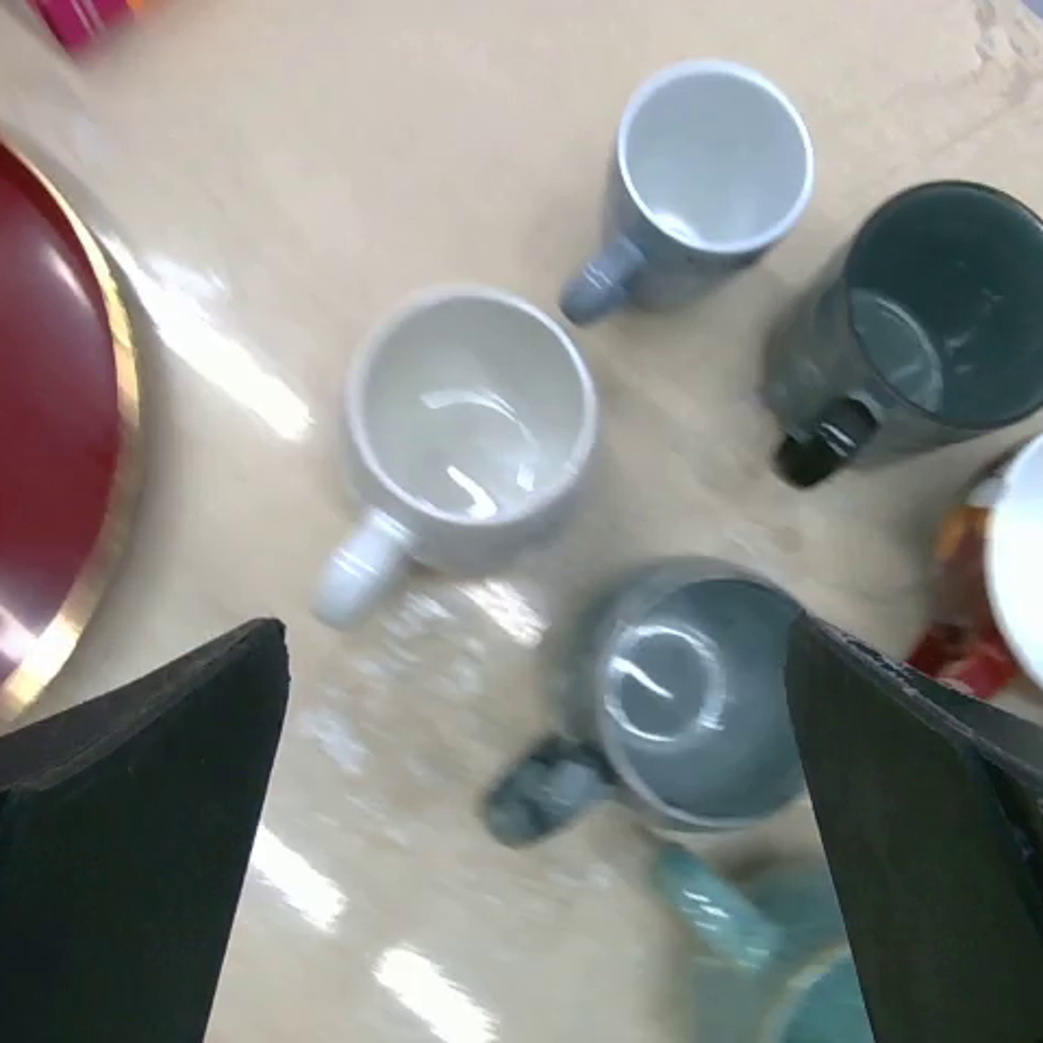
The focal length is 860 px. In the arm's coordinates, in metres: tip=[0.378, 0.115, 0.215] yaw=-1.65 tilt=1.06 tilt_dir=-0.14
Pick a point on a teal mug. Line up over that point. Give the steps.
Teal mug: at (774, 978)
Going straight down, the gripper lands at: (486, 670)
Gap right in the image ~ 0.088 m
Gap up in the image ~ -0.097 m
Image right, in the arm's axes = (cos(yaw), sin(yaw)) = (cos(-1.65), sin(-1.65)) = (-0.079, -0.997)
Image up, in the arm's axes = (-sin(yaw), cos(yaw)) = (0.997, -0.079)
Move = gap right * image right + gap up * image up = 0.088 * (-0.079, -0.997) + (-0.097) * (0.997, -0.079) = (-0.104, -0.080) m
Target = tip + move = (0.378, 0.115) + (-0.104, -0.080) = (0.274, 0.035) m
Distance to move = sqrt((-0.104)**2 + (-0.080)**2) = 0.131 m
Lined up before moving (within 0.02 m)? 0.131 >= 0.02, so no
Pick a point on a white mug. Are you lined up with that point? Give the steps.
White mug: at (470, 411)
Going straight down, the gripper lands at: (486, 670)
Gap right in the image ~ -0.007 m
Gap up in the image ~ 0.105 m
Image right, in the arm's axes = (cos(yaw), sin(yaw)) = (cos(-1.65), sin(-1.65)) = (-0.079, -0.997)
Image up, in the arm's axes = (-sin(yaw), cos(yaw)) = (0.997, -0.079)
Move = gap right * image right + gap up * image up = -0.007 * (-0.079, -0.997) + 0.105 * (0.997, -0.079) = (0.105, -0.001) m
Target = tip + move = (0.378, 0.115) + (0.105, -0.001) = (0.483, 0.114) m
Distance to move = sqrt(0.105**2 + (-0.001)**2) = 0.105 m
Lined up (within 0.02 m)? 0.105 >= 0.02, so no
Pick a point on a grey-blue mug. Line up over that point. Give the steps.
Grey-blue mug: at (668, 683)
Going straight down, the gripper lands at: (486, 670)
Gap right in the image ~ 0.074 m
Gap up in the image ~ -0.005 m
Image right, in the arm's axes = (cos(yaw), sin(yaw)) = (cos(-1.65), sin(-1.65)) = (-0.079, -0.997)
Image up, in the arm's axes = (-sin(yaw), cos(yaw)) = (0.997, -0.079)
Move = gap right * image right + gap up * image up = 0.074 * (-0.079, -0.997) + (-0.005) * (0.997, -0.079) = (-0.011, -0.073) m
Target = tip + move = (0.378, 0.115) + (-0.011, -0.073) = (0.367, 0.042) m
Distance to move = sqrt((-0.011)**2 + (-0.073)**2) = 0.074 m
Lined up before moving (within 0.02 m)? 0.074 >= 0.02, so no
